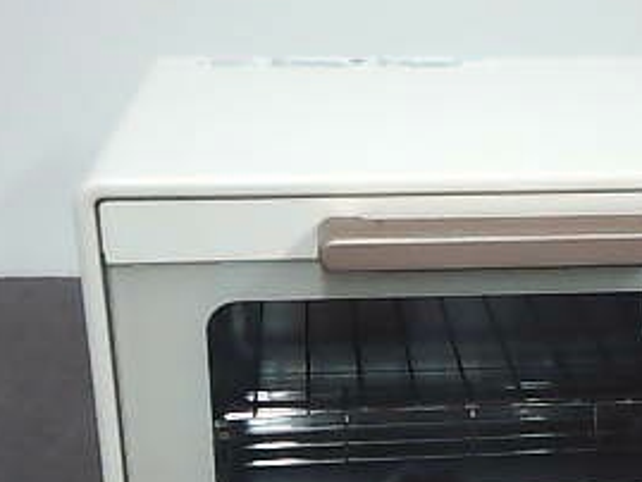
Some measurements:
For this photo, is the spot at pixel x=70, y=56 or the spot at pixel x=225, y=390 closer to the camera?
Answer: the spot at pixel x=225, y=390
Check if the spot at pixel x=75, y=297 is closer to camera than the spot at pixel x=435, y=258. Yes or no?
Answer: no
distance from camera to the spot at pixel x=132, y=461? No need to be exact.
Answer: 41 cm
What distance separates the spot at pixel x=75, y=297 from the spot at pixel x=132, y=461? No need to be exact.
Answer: 39 cm
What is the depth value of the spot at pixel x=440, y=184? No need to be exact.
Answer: 37 cm
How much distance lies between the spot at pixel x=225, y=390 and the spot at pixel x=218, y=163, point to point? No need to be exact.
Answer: 8 cm
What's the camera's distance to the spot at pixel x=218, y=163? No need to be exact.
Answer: 39 cm
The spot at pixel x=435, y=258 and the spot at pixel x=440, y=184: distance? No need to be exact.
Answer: 3 cm
